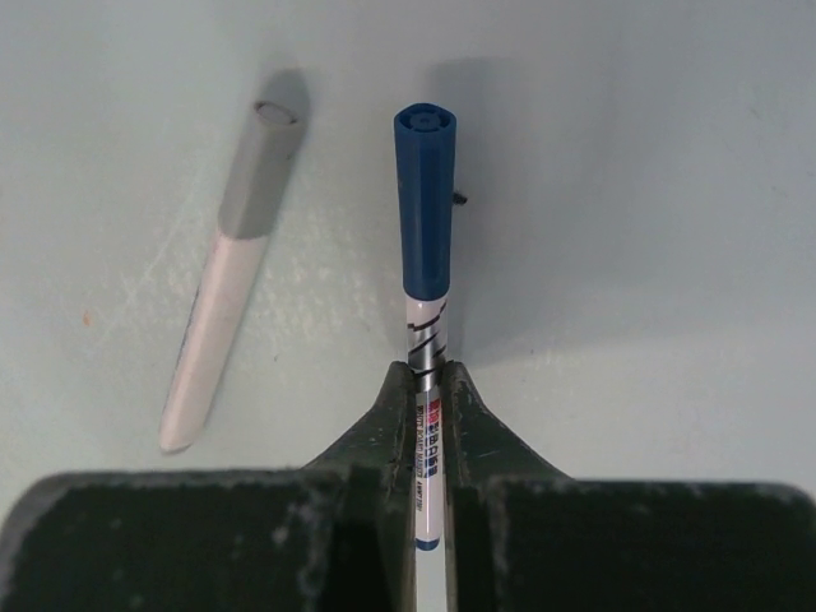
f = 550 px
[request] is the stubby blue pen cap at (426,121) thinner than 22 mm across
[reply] yes
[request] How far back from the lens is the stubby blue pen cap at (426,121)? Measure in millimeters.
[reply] 104 mm
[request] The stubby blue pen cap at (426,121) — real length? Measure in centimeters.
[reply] 4.3 cm
